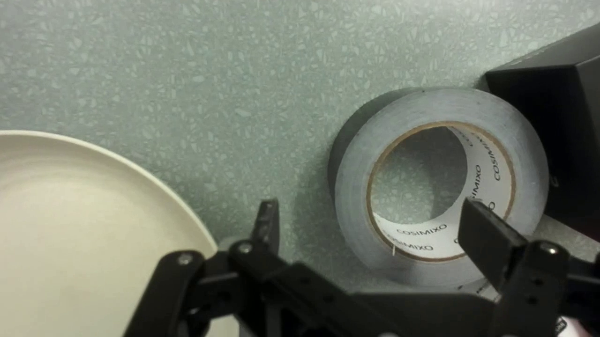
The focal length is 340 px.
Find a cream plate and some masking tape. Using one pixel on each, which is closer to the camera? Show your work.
Cream plate: pixel (94, 219), depth ≈ 24.3 cm
Masking tape: pixel (411, 252), depth ≈ 20.2 cm
Compare the depths: 20.2 < 24.3
Answer: masking tape
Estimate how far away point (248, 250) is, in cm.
11.5
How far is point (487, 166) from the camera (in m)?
0.206
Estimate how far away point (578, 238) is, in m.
0.245
